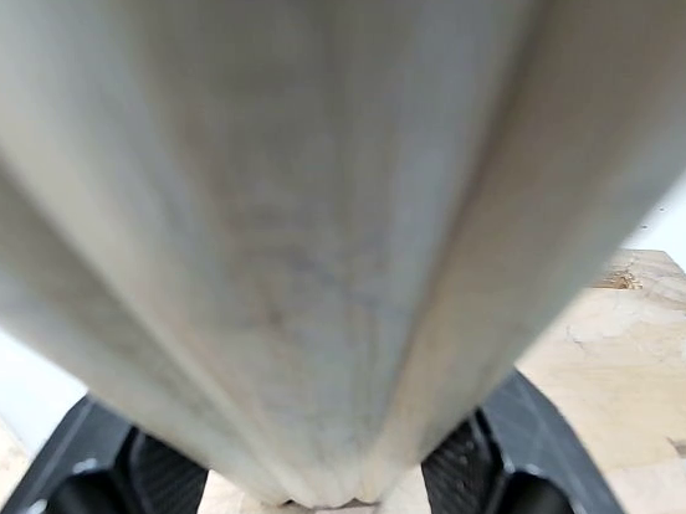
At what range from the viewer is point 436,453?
0.222ft

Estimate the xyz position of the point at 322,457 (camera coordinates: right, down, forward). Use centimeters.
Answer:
(-0.4, 3.6, 6.5)

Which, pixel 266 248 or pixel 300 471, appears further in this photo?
pixel 300 471

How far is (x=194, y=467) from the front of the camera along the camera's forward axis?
0.224ft

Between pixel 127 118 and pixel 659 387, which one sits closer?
pixel 127 118

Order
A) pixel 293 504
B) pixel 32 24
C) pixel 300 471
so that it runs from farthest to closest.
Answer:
pixel 293 504 > pixel 300 471 > pixel 32 24

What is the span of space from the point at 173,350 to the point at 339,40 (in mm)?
42

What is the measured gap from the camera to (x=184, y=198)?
3.9 cm

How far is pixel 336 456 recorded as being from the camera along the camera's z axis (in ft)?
0.213

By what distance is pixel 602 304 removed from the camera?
160 mm

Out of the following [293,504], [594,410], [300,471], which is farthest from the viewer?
[594,410]

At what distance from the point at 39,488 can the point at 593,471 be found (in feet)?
0.253

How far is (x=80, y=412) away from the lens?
2.24 inches

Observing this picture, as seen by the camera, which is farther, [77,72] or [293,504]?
[293,504]

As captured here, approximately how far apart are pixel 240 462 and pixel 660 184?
7.3 centimetres

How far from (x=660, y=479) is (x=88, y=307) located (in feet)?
0.475

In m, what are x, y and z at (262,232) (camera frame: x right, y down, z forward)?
(-0.009, -0.003, 0.042)

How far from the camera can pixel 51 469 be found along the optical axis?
0.160ft

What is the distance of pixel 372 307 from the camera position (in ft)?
0.158

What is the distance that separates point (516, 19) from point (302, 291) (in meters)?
0.034

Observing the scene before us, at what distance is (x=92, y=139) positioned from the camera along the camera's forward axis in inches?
1.43

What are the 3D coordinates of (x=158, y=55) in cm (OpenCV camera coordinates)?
(-1.6, -1.8, 3.4)
